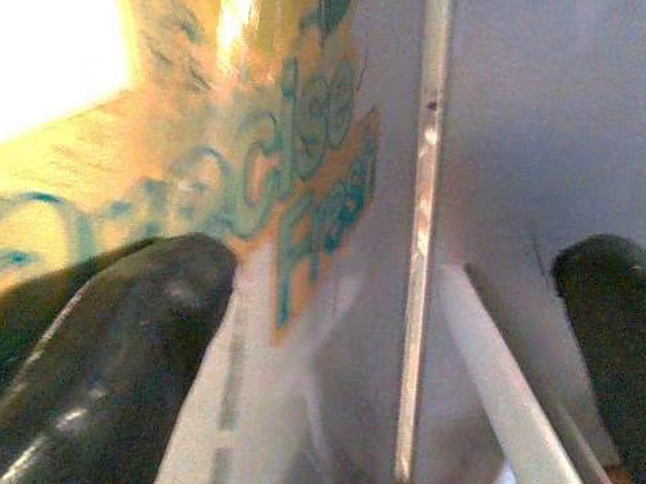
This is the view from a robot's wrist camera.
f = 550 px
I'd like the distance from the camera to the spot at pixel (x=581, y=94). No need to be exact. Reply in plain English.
The distance between the lens and the spot at pixel (x=581, y=94) is 507 millimeters.

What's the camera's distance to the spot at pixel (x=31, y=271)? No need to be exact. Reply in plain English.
The spot at pixel (x=31, y=271) appears at a camera distance of 81 millimeters.

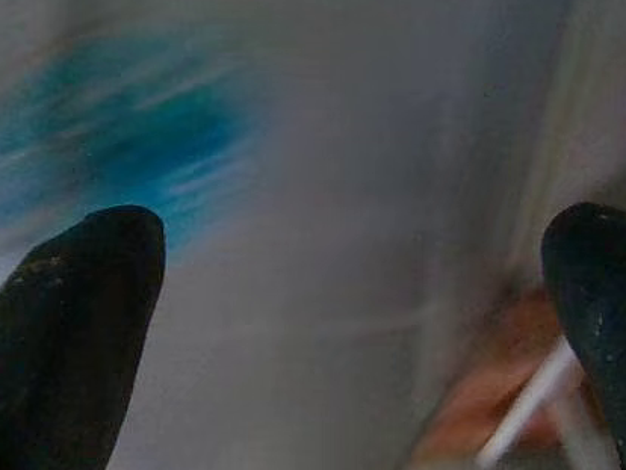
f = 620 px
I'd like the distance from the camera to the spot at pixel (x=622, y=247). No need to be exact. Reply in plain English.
The distance between the lens and the spot at pixel (x=622, y=247) is 84 millimeters.

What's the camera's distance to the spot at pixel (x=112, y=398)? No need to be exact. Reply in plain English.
The spot at pixel (x=112, y=398) appears at a camera distance of 78 millimeters.

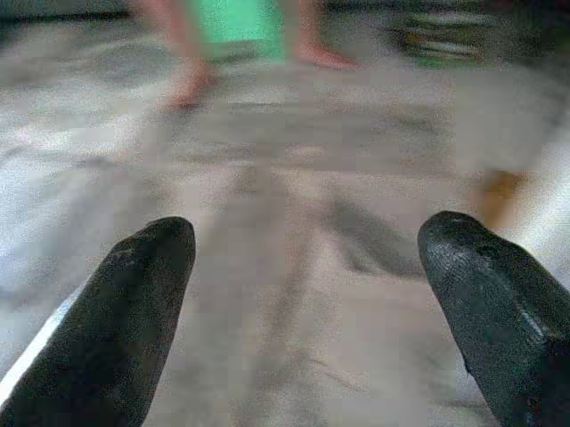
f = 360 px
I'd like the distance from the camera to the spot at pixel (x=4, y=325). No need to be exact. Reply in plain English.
The distance between the lens and the spot at pixel (x=4, y=325) is 859 millimeters.

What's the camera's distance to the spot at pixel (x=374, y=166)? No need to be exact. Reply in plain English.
The spot at pixel (x=374, y=166) appears at a camera distance of 990 millimeters.

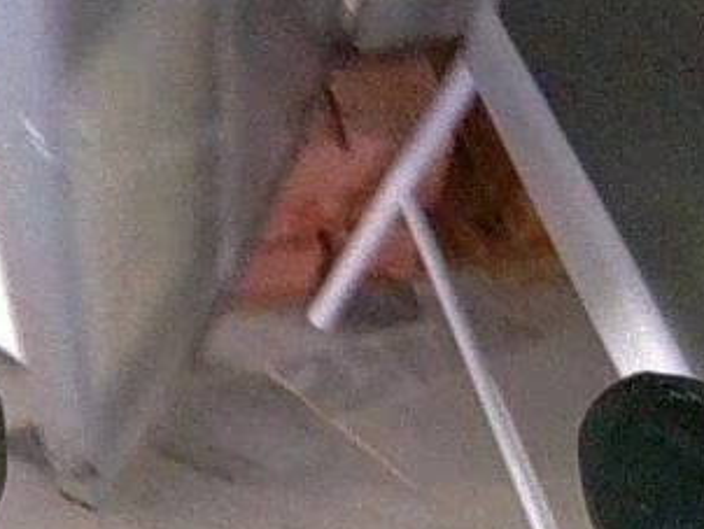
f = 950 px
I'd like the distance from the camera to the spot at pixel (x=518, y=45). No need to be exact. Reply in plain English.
The distance between the lens and the spot at pixel (x=518, y=45) is 561 millimeters.

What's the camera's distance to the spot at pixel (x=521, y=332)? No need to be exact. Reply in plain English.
The spot at pixel (x=521, y=332) appears at a camera distance of 921 millimeters.

